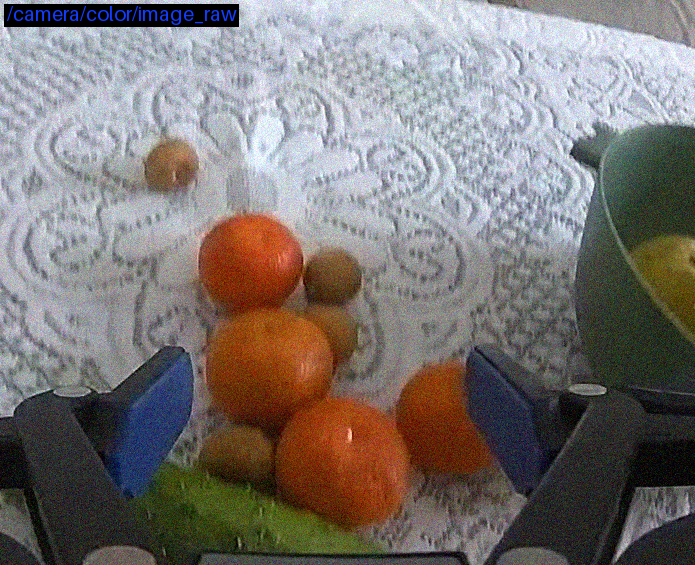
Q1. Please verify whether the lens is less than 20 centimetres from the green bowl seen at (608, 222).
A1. no

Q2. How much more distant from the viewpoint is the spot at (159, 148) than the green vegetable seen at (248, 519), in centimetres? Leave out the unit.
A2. 13.0

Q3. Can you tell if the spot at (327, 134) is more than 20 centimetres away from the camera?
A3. yes

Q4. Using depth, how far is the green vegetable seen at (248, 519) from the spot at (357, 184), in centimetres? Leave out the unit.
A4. 22.0

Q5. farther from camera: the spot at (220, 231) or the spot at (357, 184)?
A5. spot at (357, 184)

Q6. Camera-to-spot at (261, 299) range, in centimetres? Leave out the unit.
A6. 28.7

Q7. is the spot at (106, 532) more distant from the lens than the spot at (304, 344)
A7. no

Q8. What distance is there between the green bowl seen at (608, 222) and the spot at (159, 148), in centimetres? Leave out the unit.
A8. 21.1

